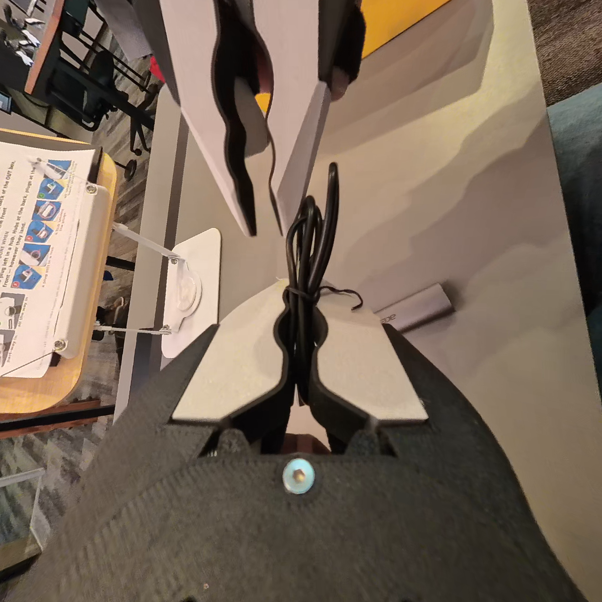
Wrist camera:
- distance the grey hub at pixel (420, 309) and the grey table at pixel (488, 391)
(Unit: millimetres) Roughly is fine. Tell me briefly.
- 80 mm
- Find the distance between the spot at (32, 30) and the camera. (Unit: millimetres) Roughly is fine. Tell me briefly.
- 1615 mm or so.
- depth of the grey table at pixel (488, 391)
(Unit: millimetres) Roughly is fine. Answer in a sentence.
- That's 199 mm.
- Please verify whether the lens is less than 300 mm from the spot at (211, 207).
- No.
